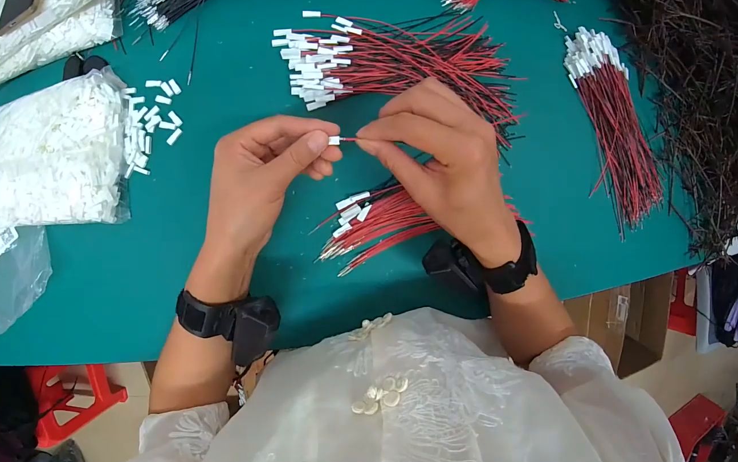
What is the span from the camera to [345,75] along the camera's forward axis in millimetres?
330

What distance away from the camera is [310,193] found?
343mm

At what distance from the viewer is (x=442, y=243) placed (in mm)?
309

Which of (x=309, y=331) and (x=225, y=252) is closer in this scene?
(x=225, y=252)

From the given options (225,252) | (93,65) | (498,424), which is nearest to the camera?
(498,424)

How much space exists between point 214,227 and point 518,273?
242 millimetres

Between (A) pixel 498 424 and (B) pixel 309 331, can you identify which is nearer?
(A) pixel 498 424

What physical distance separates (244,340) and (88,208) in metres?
0.219

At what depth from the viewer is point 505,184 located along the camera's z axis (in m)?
0.377

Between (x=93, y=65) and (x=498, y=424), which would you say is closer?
(x=498, y=424)

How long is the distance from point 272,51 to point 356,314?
295 mm

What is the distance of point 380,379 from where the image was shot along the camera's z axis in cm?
23.1

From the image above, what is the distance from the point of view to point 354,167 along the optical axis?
34.7cm

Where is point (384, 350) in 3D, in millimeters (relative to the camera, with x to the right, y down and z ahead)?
(14, 90, 259)

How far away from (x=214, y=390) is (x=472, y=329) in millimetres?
280

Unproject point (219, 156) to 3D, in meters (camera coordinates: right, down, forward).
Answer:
(-0.106, -0.057, 0.237)

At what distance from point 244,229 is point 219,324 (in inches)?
3.56

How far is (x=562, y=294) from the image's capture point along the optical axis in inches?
15.65

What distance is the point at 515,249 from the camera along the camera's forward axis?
0.264m

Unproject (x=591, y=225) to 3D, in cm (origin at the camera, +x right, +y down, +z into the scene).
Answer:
(29.4, -1.9, 39.4)

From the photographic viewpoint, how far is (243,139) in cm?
23.8

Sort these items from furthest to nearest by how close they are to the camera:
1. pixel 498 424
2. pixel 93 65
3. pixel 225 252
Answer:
1. pixel 93 65
2. pixel 225 252
3. pixel 498 424

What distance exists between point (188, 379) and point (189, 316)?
0.071 metres
